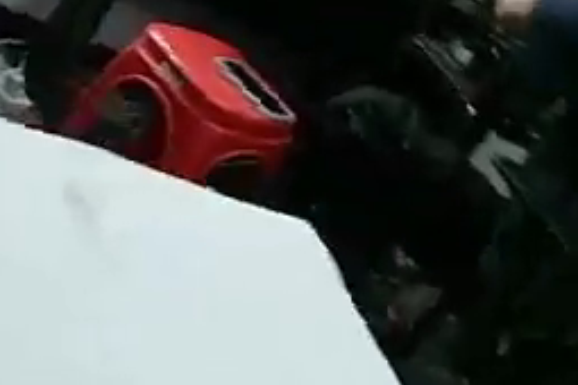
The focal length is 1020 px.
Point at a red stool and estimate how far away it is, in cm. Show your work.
Position in the image: (182, 107)
Edge pixels: (105, 72), (290, 143)
Size in the image = sqrt((290 - 105)^2 + (143 - 72)^2) = 198 px
True size ≈ 34.7 cm
Depth = focal length * true size / size in the image = 1020 * 34.7 / 198 = 178.8 cm
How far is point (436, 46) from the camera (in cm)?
182.6
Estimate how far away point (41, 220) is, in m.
0.499
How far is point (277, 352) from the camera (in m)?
0.517
